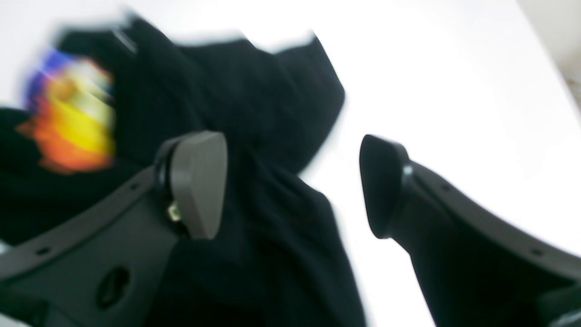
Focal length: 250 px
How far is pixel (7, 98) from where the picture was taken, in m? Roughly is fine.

0.28 m

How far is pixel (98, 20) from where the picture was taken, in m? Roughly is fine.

0.34 m

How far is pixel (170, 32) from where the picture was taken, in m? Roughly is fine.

0.35 m

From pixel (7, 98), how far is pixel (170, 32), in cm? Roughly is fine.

21 cm

